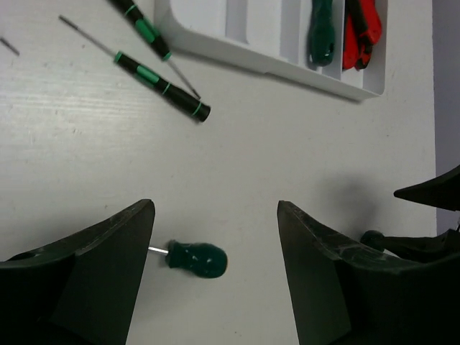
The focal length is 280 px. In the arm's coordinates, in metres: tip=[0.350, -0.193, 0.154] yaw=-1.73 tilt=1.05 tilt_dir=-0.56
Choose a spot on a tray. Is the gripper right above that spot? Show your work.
Tray: pixel (266, 59)
Going straight down, the gripper lands at: (136, 197)
Gap right in the image ≈ 0.120 m
Gap up in the image ≈ 0.146 m
Image right, in the arm's axes = (cos(yaw), sin(yaw)) = (cos(-1.73), sin(-1.73)) = (-0.159, -0.987)
Image up, in the arm's axes = (-sin(yaw), cos(yaw)) = (0.987, -0.159)
Move = gap right × image right + gap up × image up = 0.120 × (-0.159, -0.987) + 0.146 × (0.987, -0.159) = (0.125, -0.142) m
Goal = tip + move = (0.350, -0.193) + (0.125, -0.142) = (0.475, -0.335) m
Distance to move = √(0.125² + (-0.142)²) = 0.189 m
Lined up (within 0.02 m)? 0.189 ≥ 0.02, so no
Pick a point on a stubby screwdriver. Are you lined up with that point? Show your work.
Stubby screwdriver: pixel (198, 259)
Going straight down, the gripper lands at: (136, 197)
Gap right in the image ≈ 0.052 m
Gap up in the image ≈ -0.059 m
Image right, in the arm's axes = (cos(yaw), sin(yaw)) = (cos(-1.73), sin(-1.73)) = (-0.159, -0.987)
Image up, in the arm's axes = (-sin(yaw), cos(yaw)) = (0.987, -0.159)
Move = gap right × image right + gap up × image up = 0.052 × (-0.159, -0.987) + (-0.059) × (0.987, -0.159) = (-0.067, -0.042) m
Goal = tip + move = (0.350, -0.193) + (-0.067, -0.042) = (0.283, -0.235) m
Distance to move = √((-0.067)² + (-0.042)²) = 0.079 m
Lined up (within 0.02 m)? 0.079 ≥ 0.02, so no
